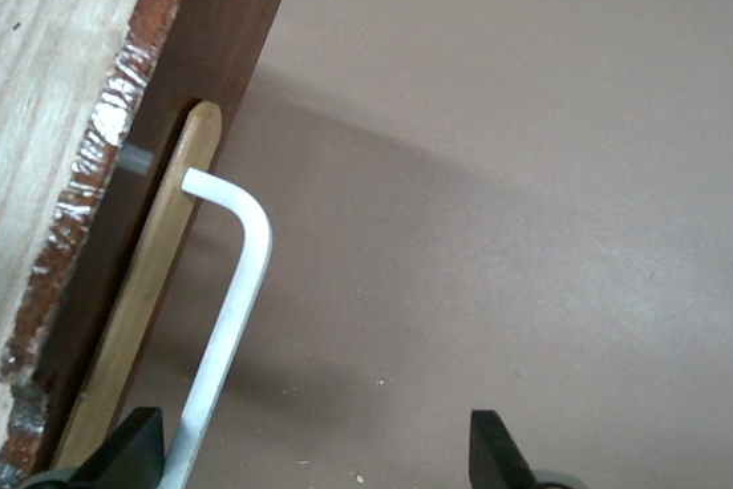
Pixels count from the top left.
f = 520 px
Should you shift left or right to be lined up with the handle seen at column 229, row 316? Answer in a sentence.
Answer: The lateral correction needed for the handle seen at column 229, row 316 is to the left.
